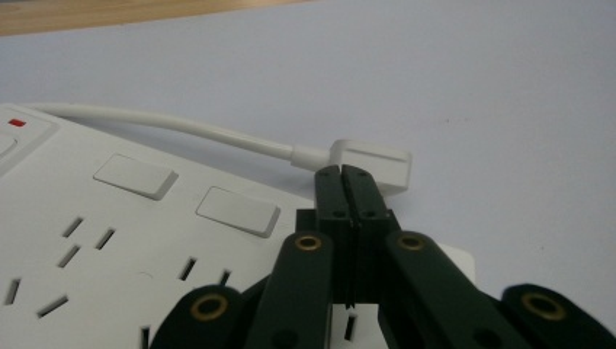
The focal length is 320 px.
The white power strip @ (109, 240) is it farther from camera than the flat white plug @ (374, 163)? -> Nope
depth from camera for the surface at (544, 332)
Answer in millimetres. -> 50 mm
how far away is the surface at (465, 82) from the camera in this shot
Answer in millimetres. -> 240 mm
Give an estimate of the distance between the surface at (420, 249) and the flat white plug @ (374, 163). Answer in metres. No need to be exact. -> 0.07 m
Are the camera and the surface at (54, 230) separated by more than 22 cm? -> Nope
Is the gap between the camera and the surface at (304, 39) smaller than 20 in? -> Yep
